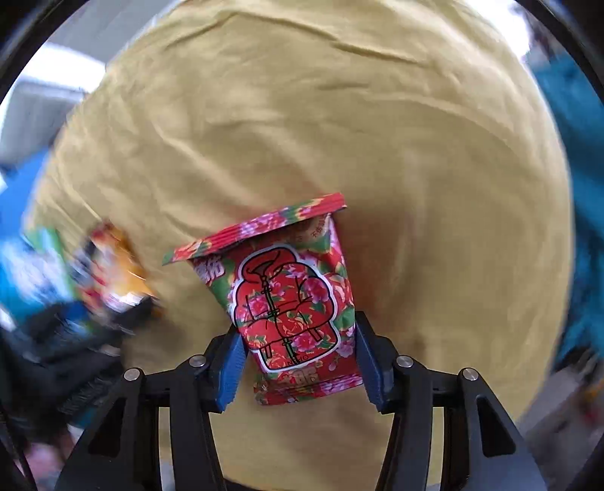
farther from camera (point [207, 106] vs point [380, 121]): Point [207, 106]
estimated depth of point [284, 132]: 5 inches
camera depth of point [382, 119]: 5 inches
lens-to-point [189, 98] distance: 6 inches
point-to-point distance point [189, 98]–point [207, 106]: 1 inch
